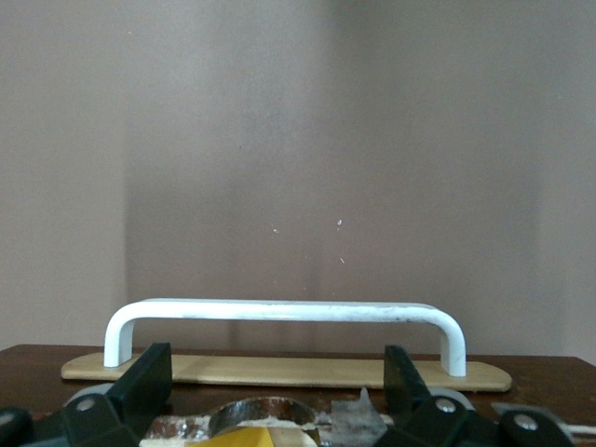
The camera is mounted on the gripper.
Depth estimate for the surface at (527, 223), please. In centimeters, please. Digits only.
30.3

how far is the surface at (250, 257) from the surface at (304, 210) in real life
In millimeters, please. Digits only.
62

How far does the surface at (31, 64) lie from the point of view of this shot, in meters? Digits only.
0.313

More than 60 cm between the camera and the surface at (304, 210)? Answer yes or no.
no

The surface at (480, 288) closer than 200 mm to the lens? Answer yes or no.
no

